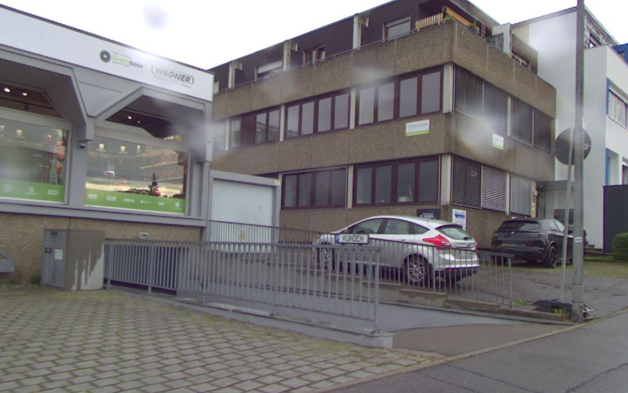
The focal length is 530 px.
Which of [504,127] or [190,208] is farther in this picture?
[504,127]

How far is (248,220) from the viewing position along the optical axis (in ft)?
55.5

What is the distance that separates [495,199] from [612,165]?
9.34 metres

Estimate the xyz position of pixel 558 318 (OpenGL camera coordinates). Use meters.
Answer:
(3.88, -1.87, -8.68)

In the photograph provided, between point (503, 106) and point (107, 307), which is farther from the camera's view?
point (503, 106)

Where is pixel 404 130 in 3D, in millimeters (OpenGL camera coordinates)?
(3420, 2423, -20752)

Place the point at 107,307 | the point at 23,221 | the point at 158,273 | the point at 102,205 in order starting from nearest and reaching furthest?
the point at 107,307 → the point at 158,273 → the point at 23,221 → the point at 102,205

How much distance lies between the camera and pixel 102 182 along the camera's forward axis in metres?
13.6

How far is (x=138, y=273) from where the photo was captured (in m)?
10.4

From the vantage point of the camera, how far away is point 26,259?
468 inches

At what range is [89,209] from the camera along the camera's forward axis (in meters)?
12.9

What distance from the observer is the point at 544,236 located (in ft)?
58.1

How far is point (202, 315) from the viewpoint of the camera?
15392 millimetres

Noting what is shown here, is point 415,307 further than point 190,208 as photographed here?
No

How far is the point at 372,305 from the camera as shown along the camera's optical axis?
10693mm

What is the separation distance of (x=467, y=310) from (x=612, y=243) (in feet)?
63.0

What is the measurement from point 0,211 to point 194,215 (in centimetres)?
515

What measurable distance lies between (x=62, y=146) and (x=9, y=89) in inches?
141

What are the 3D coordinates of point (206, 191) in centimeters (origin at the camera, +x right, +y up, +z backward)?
(-322, 15, -1553)

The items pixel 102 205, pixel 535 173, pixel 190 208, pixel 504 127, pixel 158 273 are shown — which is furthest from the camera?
pixel 535 173

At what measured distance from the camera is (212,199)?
15.7 metres

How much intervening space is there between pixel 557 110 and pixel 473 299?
2035 centimetres

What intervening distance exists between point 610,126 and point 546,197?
4.10 meters
